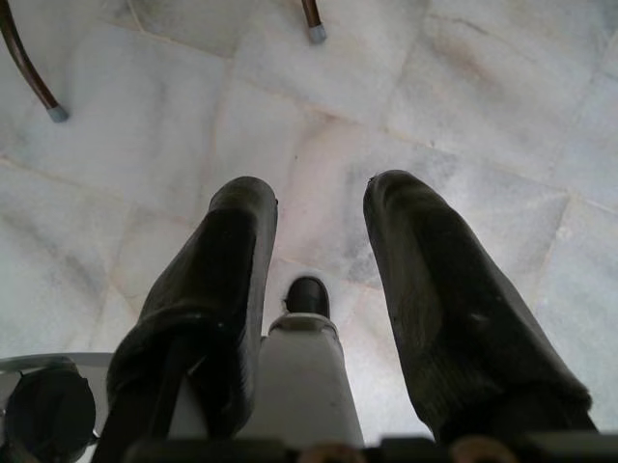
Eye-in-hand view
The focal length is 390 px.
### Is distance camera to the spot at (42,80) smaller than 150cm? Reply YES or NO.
YES

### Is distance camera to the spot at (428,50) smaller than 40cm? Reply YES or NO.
NO

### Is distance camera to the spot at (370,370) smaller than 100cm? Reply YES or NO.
YES

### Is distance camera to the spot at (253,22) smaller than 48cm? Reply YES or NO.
NO

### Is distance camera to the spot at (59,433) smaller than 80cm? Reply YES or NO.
YES

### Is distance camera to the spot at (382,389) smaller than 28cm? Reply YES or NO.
NO

